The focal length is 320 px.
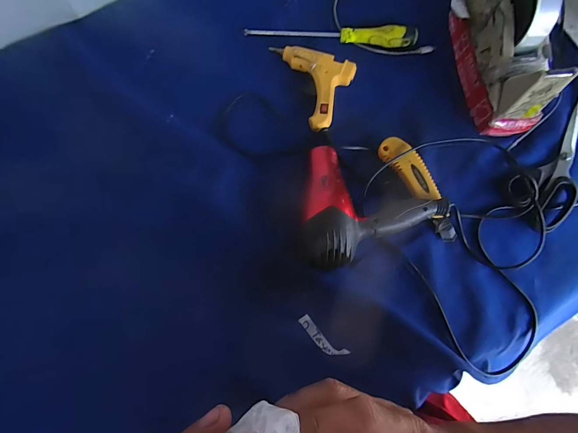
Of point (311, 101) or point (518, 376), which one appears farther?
point (518, 376)

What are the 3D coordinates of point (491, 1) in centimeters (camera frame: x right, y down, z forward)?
(25.5, -27.0, 40.0)

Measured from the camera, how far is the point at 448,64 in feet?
1.527

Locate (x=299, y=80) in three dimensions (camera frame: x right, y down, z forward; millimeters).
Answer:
(14, -192, 448)

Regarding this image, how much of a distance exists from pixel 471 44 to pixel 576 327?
1.348 m

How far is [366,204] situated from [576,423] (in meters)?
0.272

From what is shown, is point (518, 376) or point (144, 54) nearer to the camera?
point (144, 54)

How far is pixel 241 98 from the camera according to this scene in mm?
440

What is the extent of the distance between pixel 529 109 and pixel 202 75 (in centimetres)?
43.5

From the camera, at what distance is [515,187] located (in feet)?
1.335

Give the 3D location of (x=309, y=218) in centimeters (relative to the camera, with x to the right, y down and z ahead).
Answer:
(2.3, 0.2, 35.9)

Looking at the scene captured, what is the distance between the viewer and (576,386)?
1176 mm

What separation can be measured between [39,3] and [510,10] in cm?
61.2

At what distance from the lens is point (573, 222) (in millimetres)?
405

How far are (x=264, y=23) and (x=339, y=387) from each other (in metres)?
0.485

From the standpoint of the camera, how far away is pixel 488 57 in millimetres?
412

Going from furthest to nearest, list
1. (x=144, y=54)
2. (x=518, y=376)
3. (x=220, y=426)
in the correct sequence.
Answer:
(x=518, y=376) > (x=144, y=54) > (x=220, y=426)

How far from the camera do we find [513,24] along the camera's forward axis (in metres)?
0.387

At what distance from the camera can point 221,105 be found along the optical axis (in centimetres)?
43.8

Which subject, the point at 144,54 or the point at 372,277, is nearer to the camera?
the point at 372,277

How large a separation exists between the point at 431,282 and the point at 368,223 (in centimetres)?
11.4

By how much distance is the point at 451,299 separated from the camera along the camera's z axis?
1.264 ft

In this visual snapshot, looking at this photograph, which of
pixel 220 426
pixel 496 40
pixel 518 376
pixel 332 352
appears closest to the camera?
pixel 220 426
